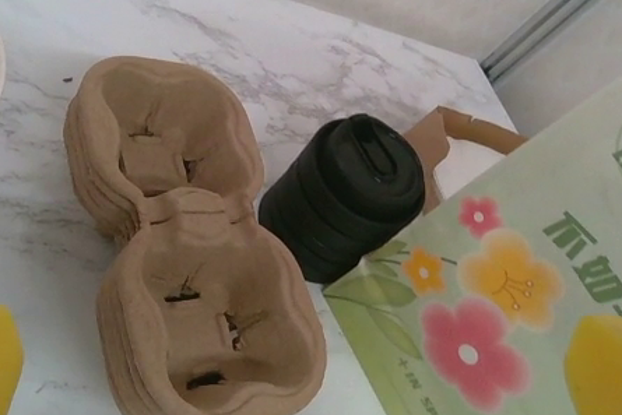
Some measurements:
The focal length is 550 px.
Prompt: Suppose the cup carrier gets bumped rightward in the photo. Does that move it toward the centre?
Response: yes

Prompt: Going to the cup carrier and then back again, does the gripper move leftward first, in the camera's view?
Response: yes

